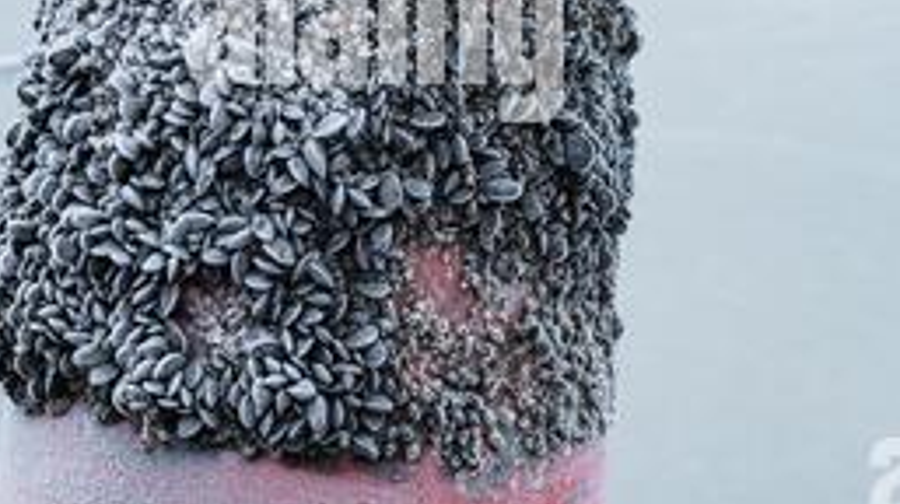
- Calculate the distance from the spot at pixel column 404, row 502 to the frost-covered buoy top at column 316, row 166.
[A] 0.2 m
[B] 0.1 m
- A
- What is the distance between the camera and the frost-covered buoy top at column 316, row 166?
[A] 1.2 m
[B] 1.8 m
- B
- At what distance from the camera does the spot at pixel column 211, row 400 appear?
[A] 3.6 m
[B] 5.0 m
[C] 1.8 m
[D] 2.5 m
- C
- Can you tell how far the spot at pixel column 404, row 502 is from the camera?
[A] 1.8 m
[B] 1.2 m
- A
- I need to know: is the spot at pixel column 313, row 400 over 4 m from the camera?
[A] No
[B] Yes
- A
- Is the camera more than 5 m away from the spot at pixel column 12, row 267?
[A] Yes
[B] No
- B
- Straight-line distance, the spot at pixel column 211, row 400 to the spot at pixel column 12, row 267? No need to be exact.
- 0.2 m.
